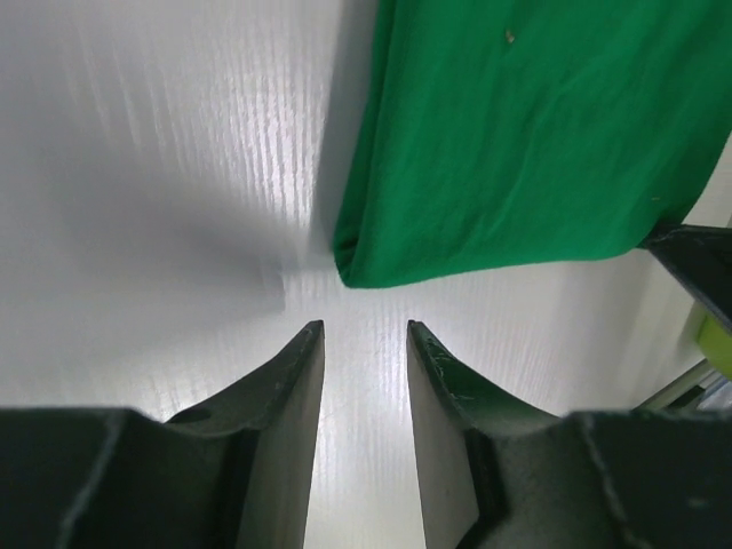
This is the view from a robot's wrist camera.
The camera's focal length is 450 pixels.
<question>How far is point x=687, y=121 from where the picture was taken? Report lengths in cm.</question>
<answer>Approximately 22.4 centimetres.</answer>
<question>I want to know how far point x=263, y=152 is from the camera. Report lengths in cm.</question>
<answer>Approximately 13.0 centimetres.</answer>
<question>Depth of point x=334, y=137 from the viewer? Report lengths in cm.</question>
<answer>Approximately 14.0 centimetres.</answer>
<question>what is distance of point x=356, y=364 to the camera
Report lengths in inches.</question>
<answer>Approximately 7.4 inches.</answer>
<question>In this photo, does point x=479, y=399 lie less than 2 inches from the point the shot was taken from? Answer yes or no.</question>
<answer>No.</answer>
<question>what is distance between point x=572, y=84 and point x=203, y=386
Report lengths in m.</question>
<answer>Approximately 0.178 metres.</answer>
